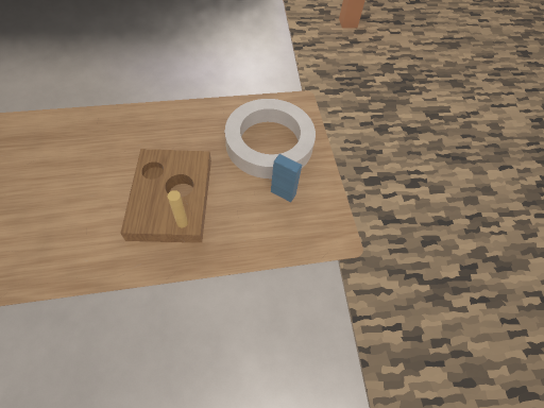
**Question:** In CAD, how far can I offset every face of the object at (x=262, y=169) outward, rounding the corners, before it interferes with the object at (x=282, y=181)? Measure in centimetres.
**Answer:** about 1 cm

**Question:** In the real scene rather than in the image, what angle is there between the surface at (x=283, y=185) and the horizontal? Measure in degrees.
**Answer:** about 90°

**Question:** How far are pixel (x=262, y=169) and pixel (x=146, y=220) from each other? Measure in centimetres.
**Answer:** about 14 cm

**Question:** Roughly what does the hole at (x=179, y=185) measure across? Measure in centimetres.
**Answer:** about 3 cm

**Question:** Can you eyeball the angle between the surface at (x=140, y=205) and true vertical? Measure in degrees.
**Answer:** about 90°

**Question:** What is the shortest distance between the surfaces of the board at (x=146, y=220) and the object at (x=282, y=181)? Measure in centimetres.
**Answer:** about 7 cm

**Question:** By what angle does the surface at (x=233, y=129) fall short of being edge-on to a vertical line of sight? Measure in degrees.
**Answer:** about 90°

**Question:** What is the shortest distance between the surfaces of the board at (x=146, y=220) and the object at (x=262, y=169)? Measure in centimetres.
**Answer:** about 2 cm

